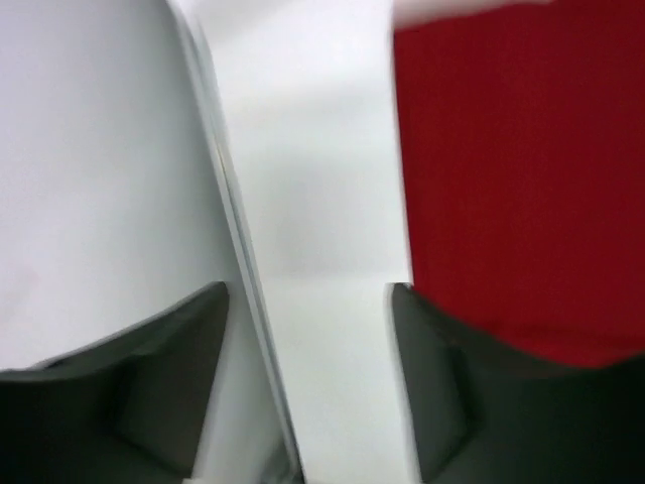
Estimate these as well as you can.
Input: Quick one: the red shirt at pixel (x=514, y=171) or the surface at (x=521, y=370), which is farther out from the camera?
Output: The red shirt at pixel (x=514, y=171), I'd say.
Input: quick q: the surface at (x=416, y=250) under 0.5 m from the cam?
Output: Yes.
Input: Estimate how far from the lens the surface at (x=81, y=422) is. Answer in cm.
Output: Approximately 6.0 cm.
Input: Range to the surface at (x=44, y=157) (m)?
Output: The camera is 0.295 m from the surface at (x=44, y=157).
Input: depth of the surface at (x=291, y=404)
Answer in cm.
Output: The camera is 42.4 cm from the surface at (x=291, y=404).
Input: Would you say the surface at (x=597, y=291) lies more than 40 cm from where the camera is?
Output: No.
